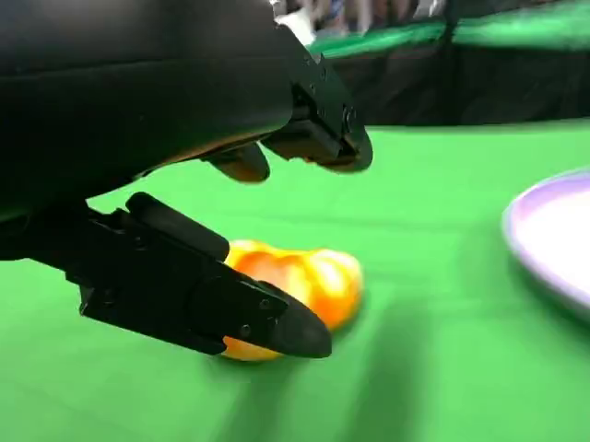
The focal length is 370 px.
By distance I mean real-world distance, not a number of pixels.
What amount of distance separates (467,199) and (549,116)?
0.569 m

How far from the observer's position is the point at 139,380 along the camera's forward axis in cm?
20.2

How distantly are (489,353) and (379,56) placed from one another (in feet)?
2.506

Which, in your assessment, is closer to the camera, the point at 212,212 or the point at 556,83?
the point at 212,212

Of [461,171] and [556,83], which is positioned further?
[556,83]

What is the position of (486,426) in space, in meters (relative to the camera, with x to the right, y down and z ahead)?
(0.079, 0.087, 0.152)

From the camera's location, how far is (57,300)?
0.933 feet

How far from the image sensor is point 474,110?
78.5 centimetres

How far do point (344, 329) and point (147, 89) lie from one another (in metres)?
0.182

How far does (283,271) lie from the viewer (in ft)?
0.659

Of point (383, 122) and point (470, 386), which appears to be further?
point (383, 122)

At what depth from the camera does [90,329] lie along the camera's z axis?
0.247 meters

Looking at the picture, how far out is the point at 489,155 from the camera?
1.396 feet

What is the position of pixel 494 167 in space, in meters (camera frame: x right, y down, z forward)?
(0.212, -0.061, 0.393)

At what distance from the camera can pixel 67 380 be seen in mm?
210

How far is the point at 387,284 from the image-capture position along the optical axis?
0.245m

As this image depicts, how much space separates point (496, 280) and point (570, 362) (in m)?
0.067

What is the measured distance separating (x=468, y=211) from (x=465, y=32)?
2.061 feet

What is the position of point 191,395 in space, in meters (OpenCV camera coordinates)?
(-0.057, 0.091, 0.189)

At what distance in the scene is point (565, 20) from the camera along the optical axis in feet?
2.510

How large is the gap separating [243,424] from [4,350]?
18.7 centimetres

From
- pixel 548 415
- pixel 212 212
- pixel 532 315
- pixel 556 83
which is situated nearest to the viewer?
pixel 548 415

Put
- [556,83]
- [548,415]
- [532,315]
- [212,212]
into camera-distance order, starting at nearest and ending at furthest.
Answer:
1. [548,415]
2. [532,315]
3. [212,212]
4. [556,83]
